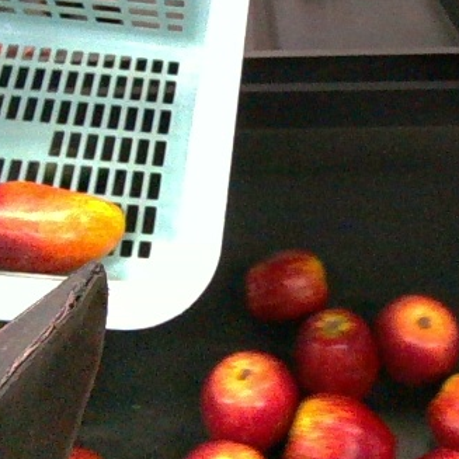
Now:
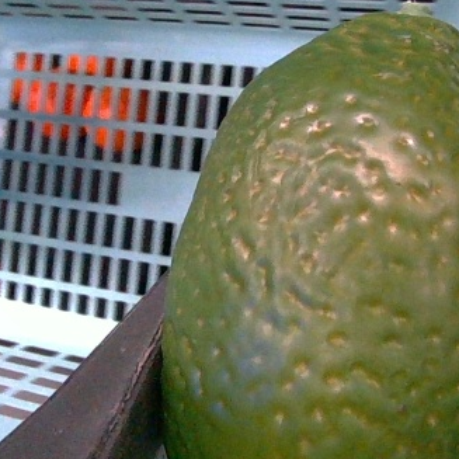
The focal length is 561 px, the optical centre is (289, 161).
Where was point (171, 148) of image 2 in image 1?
out of view
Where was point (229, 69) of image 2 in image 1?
[46, 50]
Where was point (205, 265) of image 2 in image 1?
moved
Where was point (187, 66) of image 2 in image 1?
[13, 46]
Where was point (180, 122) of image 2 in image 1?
[1, 85]
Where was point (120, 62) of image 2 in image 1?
out of view
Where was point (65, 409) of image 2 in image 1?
on the gripper
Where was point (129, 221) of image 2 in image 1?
out of view
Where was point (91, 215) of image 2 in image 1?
out of view
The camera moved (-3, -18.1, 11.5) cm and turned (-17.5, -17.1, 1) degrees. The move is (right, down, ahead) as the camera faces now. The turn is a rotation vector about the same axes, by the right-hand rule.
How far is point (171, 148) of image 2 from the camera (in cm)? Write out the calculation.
Match in image 1: out of view, so can't triangulate
Depth by eye ≈ 35.6 cm
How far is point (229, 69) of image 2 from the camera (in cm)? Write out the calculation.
Match in image 1: (46, 50)
Lens distortion: small
With the camera's turn undone = (46, 50) rotated by (17.5, 17.1, -1) degrees = (209, -125)
Parallax in y = -125 − 69 = -194 px
Pixels from centre = -125 − 161 = -286 px
Depth = (focal length × move down − pixels from centre × move ahead) ÷ parallax = (561 × (-18.1) − (-286) × 11.5) ÷ (-194) = (-10154.1 − (-3289)) ÷ (-194) = -6865.1 ÷ (-194) = 35.4 cm
